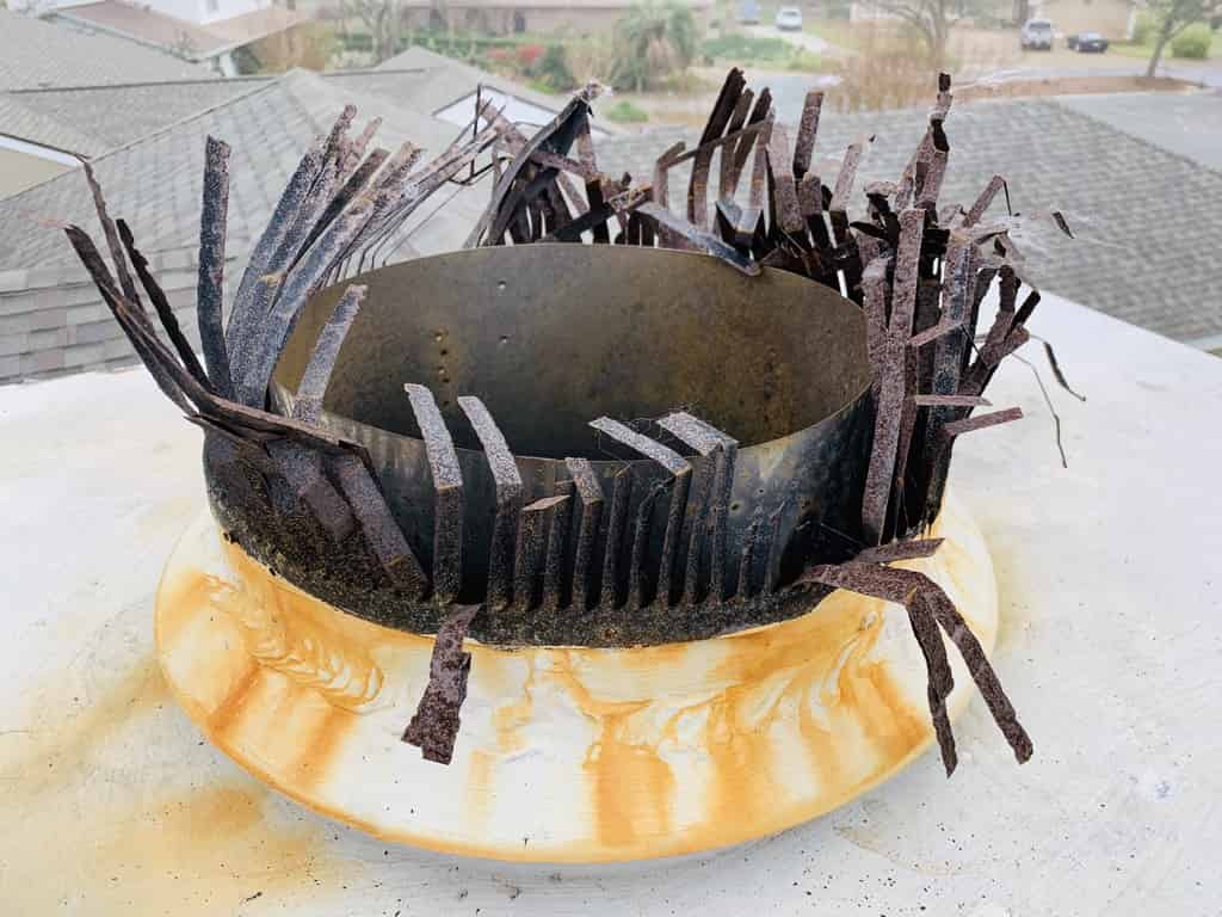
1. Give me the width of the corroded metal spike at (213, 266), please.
0.4 inches
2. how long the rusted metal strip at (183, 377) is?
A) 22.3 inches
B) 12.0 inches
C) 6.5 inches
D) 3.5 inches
C)
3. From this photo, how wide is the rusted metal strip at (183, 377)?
0.5 inches
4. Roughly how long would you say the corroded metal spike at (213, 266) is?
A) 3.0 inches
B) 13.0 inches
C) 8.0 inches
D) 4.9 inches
D)
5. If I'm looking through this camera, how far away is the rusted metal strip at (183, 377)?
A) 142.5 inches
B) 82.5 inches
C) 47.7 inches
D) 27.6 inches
D)
